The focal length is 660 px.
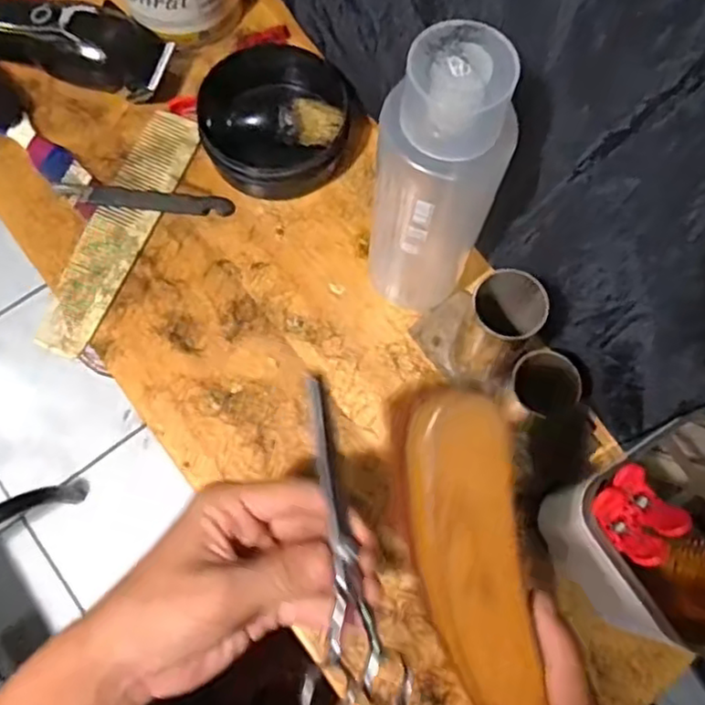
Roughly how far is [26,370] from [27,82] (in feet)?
3.588

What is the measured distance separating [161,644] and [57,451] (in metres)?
1.237

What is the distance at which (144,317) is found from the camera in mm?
434

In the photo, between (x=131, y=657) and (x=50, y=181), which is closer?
(x=131, y=657)

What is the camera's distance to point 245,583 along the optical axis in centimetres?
27.8

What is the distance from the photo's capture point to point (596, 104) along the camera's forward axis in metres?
0.307

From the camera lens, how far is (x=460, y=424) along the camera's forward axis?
215mm

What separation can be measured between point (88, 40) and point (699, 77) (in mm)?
387

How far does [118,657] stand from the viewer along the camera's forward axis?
280mm

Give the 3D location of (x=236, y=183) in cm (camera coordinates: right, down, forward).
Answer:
(-8.2, -11.9, 46.5)

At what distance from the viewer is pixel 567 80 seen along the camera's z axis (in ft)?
1.011

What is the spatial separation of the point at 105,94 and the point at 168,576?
14.14 inches

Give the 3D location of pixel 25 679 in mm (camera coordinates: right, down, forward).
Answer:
(-140, 140, 282)

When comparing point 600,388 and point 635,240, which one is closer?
point 635,240

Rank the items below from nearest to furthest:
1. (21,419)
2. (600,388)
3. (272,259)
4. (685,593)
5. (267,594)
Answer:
1. (267,594)
2. (685,593)
3. (600,388)
4. (272,259)
5. (21,419)

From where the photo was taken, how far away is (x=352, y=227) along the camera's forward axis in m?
0.458

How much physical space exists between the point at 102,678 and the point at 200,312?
0.226 metres

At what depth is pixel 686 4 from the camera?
0.903ft

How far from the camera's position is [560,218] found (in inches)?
14.06

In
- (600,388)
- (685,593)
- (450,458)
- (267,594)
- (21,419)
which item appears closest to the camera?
(450,458)

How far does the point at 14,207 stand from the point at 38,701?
12.58 inches

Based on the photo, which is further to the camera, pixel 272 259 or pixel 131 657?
pixel 272 259

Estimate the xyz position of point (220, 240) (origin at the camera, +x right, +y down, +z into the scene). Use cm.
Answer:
(-9.0, -7.6, 45.1)
